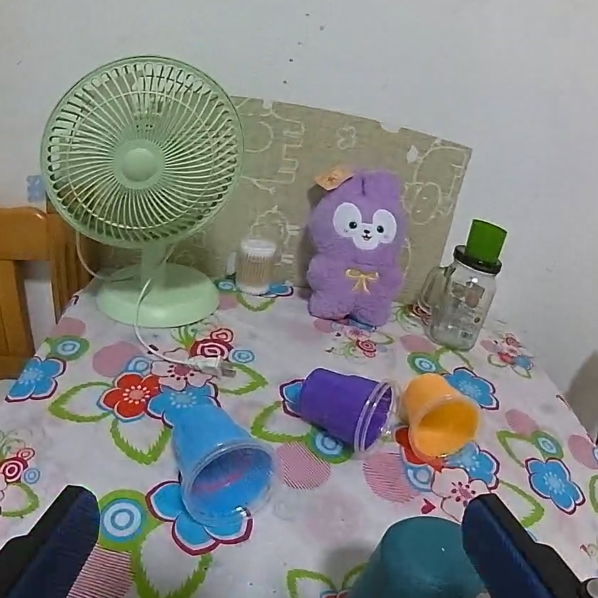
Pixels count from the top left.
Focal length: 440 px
**Does the purple cup located at x=350, y=408 have a width smaller than 29 millimeters? Format: JSON**
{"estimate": false}

**Keeping the camera still, which direction would the orange cup located at x=441, y=431 have to move to be centred left-to-right in the image? Answer left or right. Format: JSON**
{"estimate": "left"}

**For the purple cup located at x=350, y=408 to reach the green fan, which vertical direction in the image does it need to move? Format: JSON**
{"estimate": "up"}

**Answer right or left: where is the blue cup located at x=243, y=466 relative to the orange cup located at x=441, y=431 in the photo? Format: JSON**
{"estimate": "left"}

**To get the green fan over to the orange cup located at x=441, y=431, would it have to go right or left in the image? Format: JSON**
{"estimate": "right"}

**To place the purple cup located at x=350, y=408 at the green fan, which direction across the image would it travel, left or right? Format: JSON**
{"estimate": "left"}

**To bring the blue cup located at x=243, y=466 over to the green fan, does the robot need to move it down or up in the image? Format: JSON**
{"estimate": "up"}

